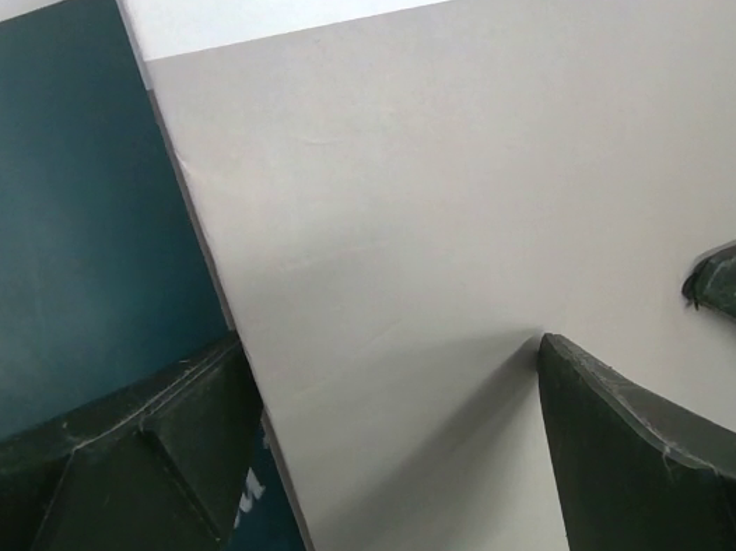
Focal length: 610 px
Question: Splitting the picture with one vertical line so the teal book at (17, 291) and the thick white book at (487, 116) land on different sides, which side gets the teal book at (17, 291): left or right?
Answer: left

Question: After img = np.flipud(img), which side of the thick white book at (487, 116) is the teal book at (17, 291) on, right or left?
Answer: left

